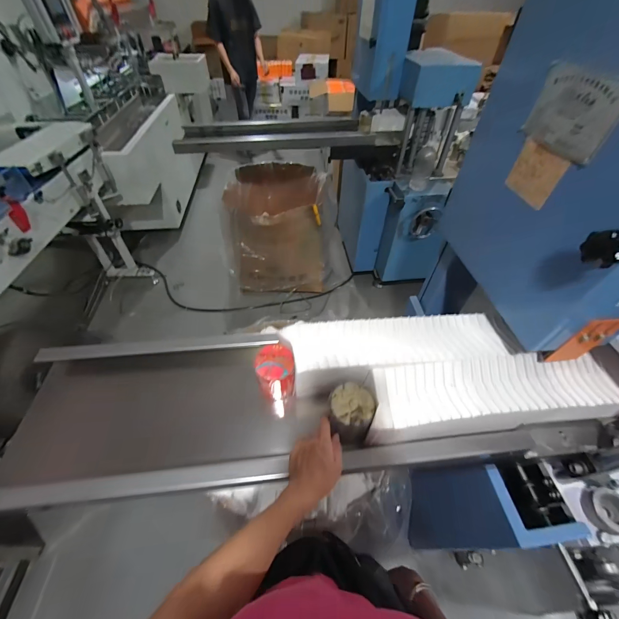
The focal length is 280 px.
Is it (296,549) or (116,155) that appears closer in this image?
(296,549)

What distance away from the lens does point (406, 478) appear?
74.4cm

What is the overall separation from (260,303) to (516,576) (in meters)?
1.754

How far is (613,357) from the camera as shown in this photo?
531 mm

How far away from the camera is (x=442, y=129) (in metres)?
1.504

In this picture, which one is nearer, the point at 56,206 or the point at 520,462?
the point at 520,462

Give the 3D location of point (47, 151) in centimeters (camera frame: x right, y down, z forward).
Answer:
(-120.3, -72.4, 129.7)

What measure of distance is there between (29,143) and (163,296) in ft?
3.271

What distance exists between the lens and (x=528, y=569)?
1025 mm

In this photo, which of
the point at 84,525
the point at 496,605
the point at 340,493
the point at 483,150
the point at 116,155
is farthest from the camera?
the point at 116,155

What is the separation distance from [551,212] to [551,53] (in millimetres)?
237

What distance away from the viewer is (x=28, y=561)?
1068 mm

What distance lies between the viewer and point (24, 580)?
1031 millimetres

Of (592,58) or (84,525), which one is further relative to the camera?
(84,525)

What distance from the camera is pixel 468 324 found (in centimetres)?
62.2

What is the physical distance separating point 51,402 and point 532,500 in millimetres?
1122

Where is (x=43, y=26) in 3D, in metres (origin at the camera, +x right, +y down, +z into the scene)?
(-1.549, -1.644, 1.643)

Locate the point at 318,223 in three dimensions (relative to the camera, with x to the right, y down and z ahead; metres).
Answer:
(0.051, -0.481, 1.589)

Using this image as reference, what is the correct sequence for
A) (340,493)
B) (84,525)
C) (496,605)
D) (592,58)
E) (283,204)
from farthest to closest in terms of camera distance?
(283,204)
(84,525)
(496,605)
(340,493)
(592,58)

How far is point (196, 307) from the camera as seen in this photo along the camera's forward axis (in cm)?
193.5

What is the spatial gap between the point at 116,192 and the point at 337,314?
165.1 centimetres

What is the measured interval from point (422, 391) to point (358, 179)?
1.562 m

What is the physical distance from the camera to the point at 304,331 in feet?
1.963
